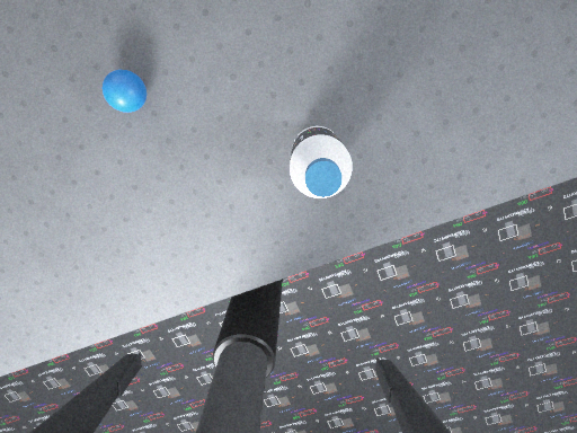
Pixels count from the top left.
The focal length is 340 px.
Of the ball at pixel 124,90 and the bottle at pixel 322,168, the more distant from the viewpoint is the ball.
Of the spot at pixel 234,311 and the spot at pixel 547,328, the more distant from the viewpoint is the spot at pixel 547,328.
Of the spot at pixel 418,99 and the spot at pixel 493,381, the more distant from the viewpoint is the spot at pixel 493,381.
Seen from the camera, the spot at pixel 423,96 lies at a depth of 37.8 cm.
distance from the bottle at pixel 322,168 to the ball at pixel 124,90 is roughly 22.4 cm
